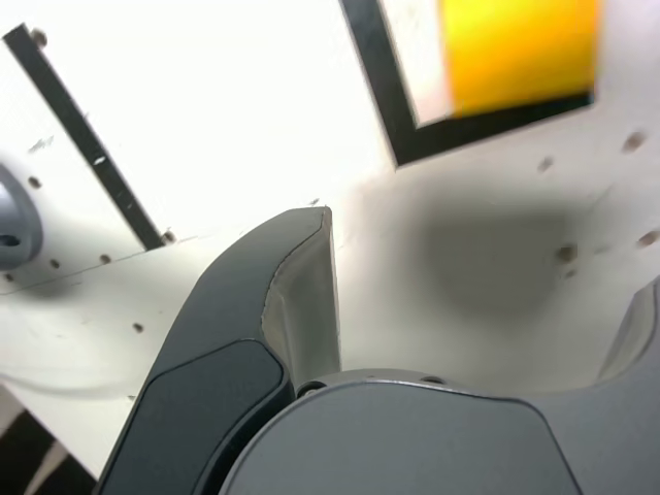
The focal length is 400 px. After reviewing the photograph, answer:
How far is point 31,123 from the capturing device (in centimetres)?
25.7

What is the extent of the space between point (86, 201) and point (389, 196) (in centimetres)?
21.0

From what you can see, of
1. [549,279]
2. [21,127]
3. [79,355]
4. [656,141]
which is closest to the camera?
[656,141]

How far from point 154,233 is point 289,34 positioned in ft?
0.533

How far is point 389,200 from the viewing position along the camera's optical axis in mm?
233

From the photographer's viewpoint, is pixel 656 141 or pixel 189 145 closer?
pixel 656 141

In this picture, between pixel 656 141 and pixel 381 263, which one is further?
pixel 381 263

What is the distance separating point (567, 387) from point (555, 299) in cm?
7.5

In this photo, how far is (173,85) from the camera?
22.5 centimetres

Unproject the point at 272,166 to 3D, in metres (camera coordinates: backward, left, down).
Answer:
(-0.237, 0.032, -0.048)

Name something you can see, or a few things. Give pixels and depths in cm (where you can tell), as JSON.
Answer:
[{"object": "strip", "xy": [83, 135], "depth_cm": 25.4}, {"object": "yellow cube", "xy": [518, 51]}]

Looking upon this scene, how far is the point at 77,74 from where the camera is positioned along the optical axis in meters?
0.234

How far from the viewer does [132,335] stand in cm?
34.3

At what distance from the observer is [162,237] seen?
0.925 feet

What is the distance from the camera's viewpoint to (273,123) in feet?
0.735

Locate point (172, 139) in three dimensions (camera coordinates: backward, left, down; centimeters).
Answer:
(-24.2, 9.3, -6.6)

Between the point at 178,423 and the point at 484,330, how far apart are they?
238 mm

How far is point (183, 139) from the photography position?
241 millimetres
